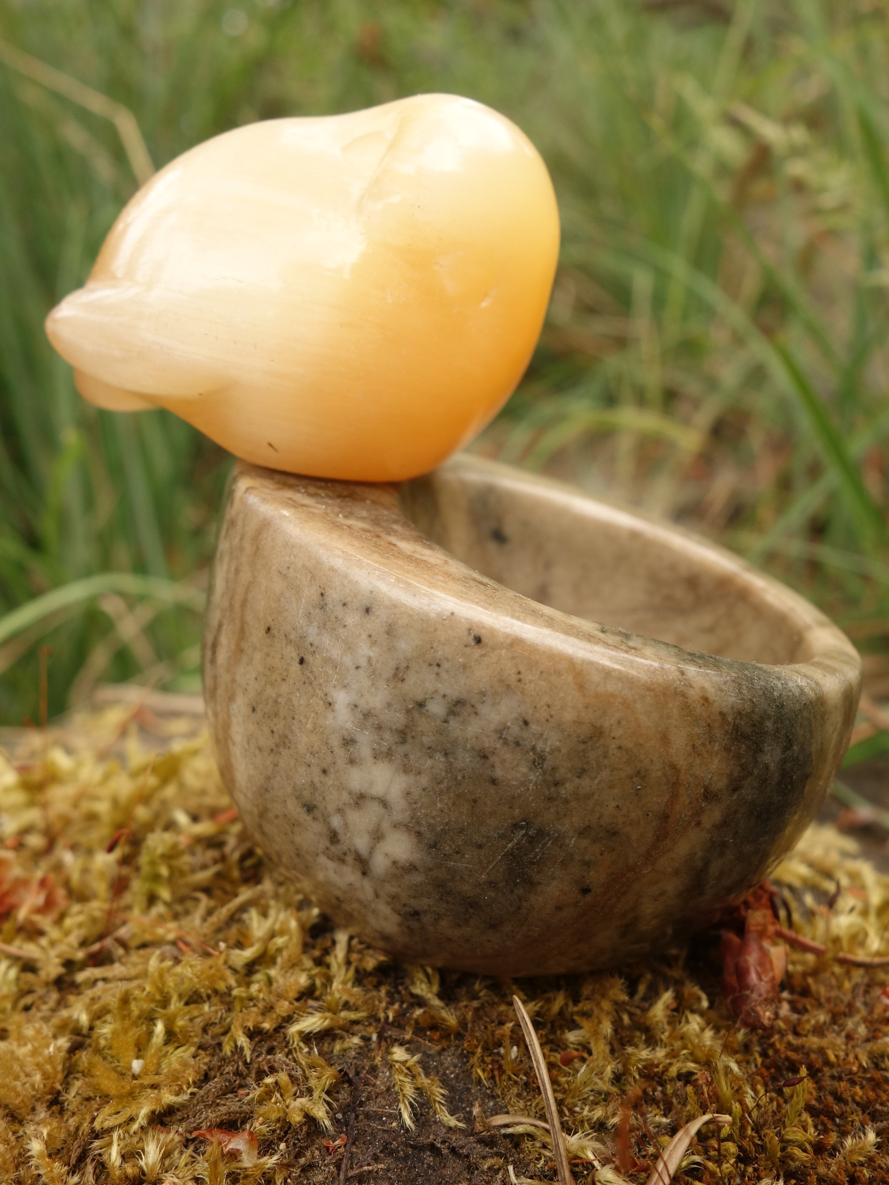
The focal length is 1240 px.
depth reading for the red leaf fragment @ x=753, y=971 (centimeters): 12
